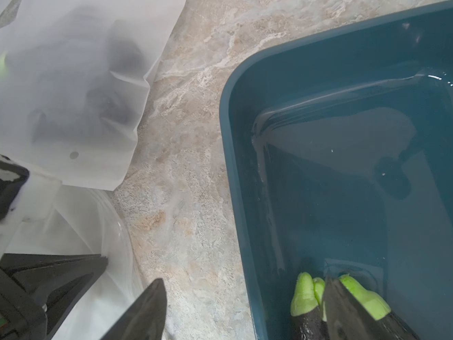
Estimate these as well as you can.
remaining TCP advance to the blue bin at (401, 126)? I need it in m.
around 0.155 metres
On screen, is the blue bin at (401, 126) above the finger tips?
yes
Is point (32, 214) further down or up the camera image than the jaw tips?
up
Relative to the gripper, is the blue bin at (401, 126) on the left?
no
